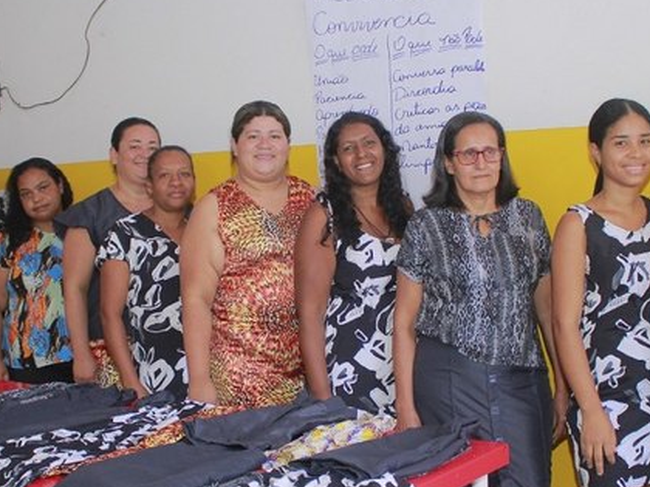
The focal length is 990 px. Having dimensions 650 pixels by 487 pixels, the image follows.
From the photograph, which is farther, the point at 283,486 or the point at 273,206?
the point at 273,206

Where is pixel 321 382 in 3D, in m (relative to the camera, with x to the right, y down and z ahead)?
(-0.01, 0.42, 3.00)

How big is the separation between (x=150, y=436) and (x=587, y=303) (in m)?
1.20

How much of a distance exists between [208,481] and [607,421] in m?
1.12

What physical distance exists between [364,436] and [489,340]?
505mm

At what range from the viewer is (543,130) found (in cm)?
314

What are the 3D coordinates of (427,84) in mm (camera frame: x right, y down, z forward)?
(341, -528, 3345)

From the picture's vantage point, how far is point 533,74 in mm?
3147

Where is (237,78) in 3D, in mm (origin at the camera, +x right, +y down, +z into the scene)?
(-342, -643, 3912)

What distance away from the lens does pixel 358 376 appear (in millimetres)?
3027

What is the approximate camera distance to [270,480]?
2.10 meters

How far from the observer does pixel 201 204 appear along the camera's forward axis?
3.14 meters

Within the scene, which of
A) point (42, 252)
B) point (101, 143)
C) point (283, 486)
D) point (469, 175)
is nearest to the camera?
point (283, 486)

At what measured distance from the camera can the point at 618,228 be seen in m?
2.62

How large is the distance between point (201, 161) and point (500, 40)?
4.61ft

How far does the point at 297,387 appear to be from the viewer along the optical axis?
10.5 ft

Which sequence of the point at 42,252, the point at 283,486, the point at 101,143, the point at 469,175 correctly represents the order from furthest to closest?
the point at 101,143
the point at 42,252
the point at 469,175
the point at 283,486

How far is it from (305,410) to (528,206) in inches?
35.1

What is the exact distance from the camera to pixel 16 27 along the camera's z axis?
4.77 meters

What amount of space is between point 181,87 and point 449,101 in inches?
51.0

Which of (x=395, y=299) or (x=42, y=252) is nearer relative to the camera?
(x=395, y=299)

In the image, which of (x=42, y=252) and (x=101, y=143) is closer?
(x=42, y=252)

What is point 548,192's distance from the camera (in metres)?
3.17
